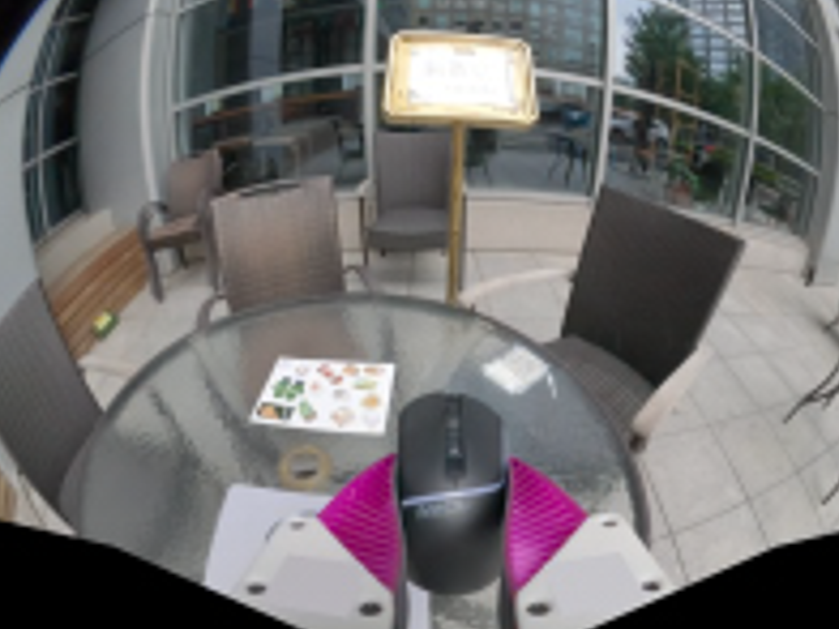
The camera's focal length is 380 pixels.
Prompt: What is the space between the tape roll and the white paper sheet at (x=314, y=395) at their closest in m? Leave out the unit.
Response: 0.038

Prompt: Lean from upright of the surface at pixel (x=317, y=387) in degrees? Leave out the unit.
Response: 88

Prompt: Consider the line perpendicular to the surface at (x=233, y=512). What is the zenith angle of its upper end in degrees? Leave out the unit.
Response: 0

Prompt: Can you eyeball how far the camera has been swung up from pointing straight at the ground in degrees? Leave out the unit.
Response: 57

